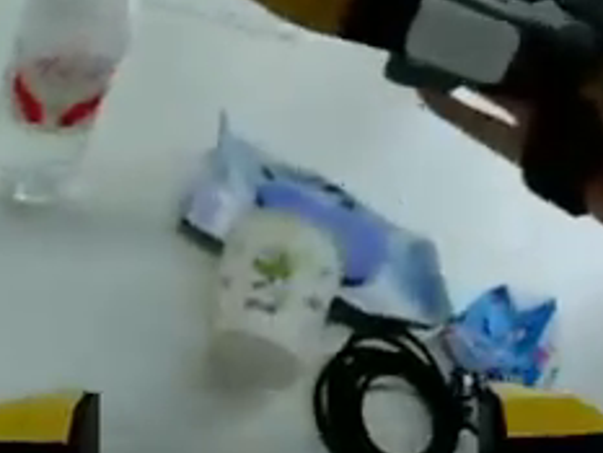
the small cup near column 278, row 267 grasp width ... 5.9 centimeters
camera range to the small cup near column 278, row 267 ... 28.4 centimeters
